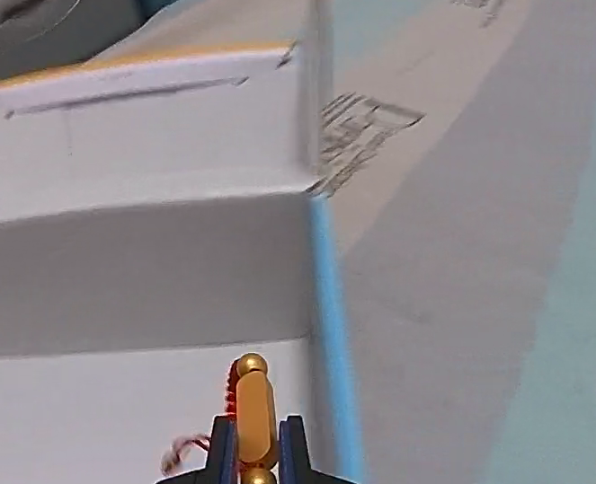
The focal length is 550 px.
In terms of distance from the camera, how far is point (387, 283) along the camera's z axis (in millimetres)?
396

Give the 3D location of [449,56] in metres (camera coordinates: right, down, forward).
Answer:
(0.206, -0.254, 0.702)

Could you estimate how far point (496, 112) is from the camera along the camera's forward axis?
1.928 ft

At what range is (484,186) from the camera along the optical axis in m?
0.482

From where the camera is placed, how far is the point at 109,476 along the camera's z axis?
29.2 centimetres

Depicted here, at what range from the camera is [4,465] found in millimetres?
297

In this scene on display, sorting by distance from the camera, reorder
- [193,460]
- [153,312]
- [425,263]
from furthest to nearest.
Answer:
[425,263] > [153,312] > [193,460]

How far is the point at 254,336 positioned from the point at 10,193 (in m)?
0.324

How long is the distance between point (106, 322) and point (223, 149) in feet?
0.733

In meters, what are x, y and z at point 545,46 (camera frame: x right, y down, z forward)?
(0.363, -0.294, 0.723)

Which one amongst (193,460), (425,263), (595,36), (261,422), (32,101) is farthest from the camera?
(595,36)

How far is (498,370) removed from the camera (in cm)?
33.2

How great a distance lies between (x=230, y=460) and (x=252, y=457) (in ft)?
0.069

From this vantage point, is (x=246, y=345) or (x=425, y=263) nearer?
(x=246, y=345)

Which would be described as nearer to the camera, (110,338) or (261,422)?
(261,422)

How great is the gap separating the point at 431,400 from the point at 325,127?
1.097 feet

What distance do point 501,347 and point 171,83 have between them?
36.4cm

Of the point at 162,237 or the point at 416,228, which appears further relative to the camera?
the point at 416,228

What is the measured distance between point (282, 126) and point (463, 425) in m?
0.314

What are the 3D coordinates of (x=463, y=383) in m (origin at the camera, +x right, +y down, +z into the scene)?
(0.104, 0.087, 0.327)

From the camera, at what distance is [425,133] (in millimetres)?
557

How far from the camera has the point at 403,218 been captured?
451 mm

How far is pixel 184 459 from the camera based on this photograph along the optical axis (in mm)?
298
